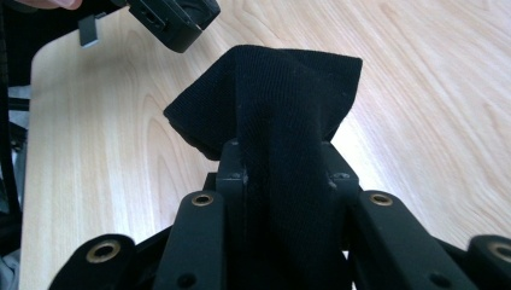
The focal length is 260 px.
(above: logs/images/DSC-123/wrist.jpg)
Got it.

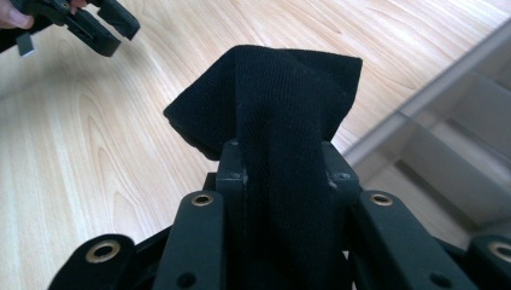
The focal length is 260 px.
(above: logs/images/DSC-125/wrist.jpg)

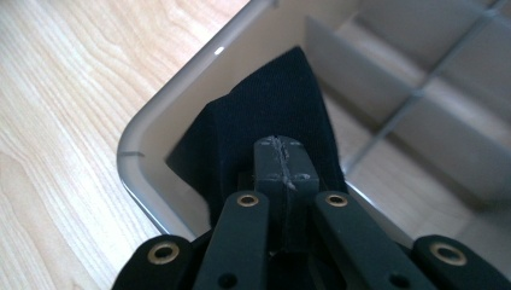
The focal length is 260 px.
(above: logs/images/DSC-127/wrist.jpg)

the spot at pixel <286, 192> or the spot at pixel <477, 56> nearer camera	the spot at pixel <286, 192>
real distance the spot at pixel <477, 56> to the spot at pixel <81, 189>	11.1 in
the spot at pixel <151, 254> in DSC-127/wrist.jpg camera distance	2.2 in
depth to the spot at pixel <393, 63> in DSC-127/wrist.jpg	7.3 in
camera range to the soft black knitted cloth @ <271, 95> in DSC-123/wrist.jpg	3.2 in
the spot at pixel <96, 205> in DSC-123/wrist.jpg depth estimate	8.0 in
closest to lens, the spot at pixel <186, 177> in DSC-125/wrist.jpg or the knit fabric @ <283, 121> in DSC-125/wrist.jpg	the knit fabric @ <283, 121> in DSC-125/wrist.jpg
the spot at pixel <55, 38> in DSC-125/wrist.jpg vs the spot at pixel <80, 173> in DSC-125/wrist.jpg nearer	the spot at pixel <80, 173> in DSC-125/wrist.jpg
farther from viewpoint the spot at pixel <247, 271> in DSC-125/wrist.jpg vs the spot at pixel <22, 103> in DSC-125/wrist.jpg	the spot at pixel <22, 103> in DSC-125/wrist.jpg
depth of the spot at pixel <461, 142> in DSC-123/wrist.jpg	6.6 in
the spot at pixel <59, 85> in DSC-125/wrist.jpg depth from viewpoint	13.1 in
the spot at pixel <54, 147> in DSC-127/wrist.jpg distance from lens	8.2 in
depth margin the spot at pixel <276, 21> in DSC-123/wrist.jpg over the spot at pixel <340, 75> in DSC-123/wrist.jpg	5.8 in
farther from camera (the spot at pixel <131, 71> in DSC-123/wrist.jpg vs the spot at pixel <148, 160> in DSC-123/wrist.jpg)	the spot at pixel <131, 71> in DSC-123/wrist.jpg
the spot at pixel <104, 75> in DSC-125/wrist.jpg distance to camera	12.8 in
